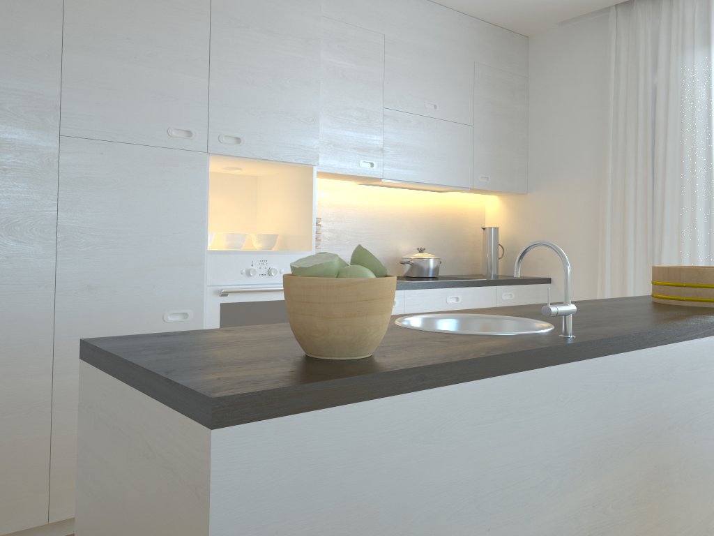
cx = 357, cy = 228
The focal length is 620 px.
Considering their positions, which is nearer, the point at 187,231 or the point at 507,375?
the point at 507,375

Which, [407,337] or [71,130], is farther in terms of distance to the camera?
[71,130]

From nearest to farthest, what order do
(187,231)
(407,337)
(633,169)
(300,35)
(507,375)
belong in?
(507,375) → (407,337) → (187,231) → (300,35) → (633,169)

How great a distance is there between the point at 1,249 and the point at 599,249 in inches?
132

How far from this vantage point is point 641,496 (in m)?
1.45

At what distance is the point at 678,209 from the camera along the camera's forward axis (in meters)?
3.58

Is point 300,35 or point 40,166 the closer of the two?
point 40,166

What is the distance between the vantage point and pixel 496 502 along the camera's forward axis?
1121 millimetres

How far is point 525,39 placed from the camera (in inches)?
178

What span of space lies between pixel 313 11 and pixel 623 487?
251 centimetres

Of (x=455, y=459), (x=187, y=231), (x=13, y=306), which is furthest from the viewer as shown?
(x=187, y=231)

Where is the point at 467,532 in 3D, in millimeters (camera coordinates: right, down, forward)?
(192, 526, 1072)

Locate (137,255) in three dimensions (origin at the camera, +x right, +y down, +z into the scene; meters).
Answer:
(-0.89, 0.11, 2.52)

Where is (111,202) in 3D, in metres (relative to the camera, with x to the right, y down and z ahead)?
(-0.98, -0.10, 2.45)

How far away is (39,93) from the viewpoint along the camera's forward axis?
2.30 meters

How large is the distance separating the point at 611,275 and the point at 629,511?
2702mm

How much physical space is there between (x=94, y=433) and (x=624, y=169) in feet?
11.7

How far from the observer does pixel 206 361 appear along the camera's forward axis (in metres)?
1.02

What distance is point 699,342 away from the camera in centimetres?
166

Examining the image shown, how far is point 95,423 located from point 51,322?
1.34 m

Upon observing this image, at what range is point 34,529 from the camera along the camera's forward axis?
2.35 metres

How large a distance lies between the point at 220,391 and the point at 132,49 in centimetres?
208

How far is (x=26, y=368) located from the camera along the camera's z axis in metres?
2.26
